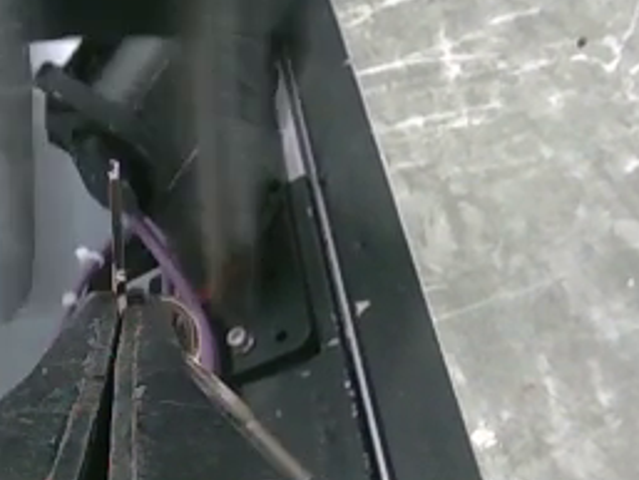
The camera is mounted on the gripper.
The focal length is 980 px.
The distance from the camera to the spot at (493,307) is 44.3 cm.
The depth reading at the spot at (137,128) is 42.7 cm.
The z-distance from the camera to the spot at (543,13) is 53.7 cm.
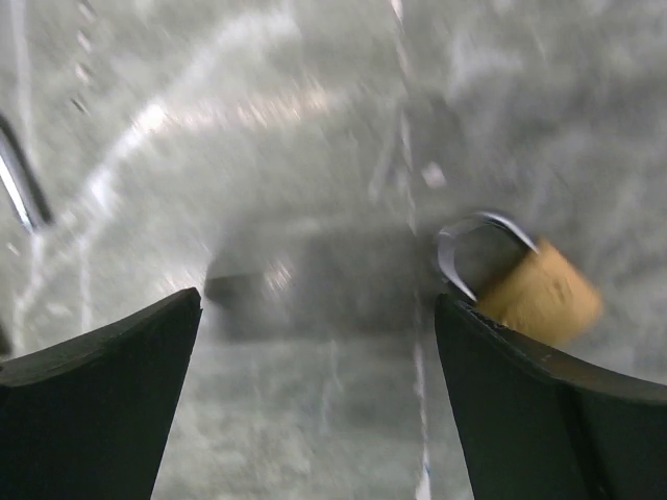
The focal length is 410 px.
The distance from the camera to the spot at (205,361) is 16.8 cm.
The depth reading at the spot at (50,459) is 7.3 cm.
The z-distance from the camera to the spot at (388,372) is 16.3 cm.
